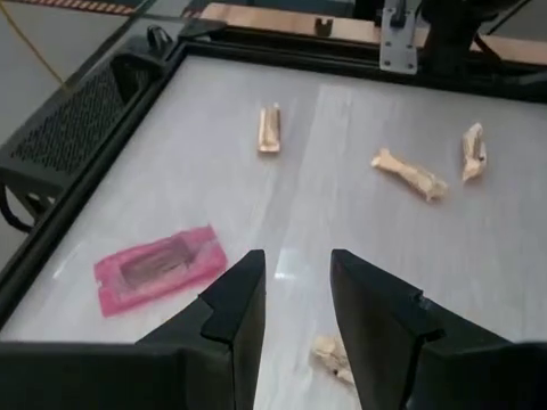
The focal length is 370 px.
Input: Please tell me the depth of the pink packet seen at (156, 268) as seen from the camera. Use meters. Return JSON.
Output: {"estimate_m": 0.327}
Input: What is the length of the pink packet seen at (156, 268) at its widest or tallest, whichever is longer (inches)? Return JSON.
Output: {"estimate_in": 4.3}
